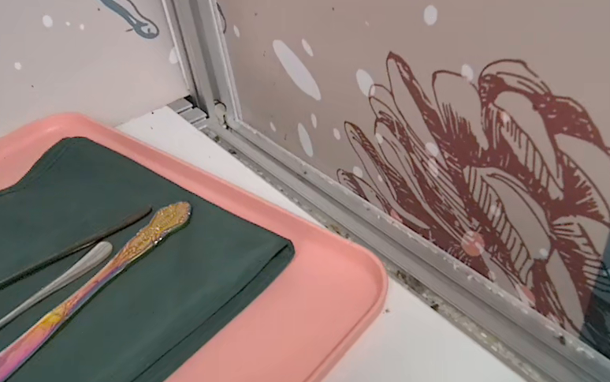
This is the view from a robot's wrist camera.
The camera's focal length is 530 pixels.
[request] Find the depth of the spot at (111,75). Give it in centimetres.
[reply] About 56.1 cm
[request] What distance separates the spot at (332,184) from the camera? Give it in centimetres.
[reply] About 48.9 cm
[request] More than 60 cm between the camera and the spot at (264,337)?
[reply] No
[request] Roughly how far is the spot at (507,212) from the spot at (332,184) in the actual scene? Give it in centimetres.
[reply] About 18.3 cm
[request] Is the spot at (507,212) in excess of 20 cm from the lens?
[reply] Yes
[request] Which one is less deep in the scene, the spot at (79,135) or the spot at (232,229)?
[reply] The spot at (232,229)
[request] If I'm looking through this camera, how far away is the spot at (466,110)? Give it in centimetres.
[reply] About 34.0 cm
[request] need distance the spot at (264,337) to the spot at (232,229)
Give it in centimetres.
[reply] About 8.3 cm
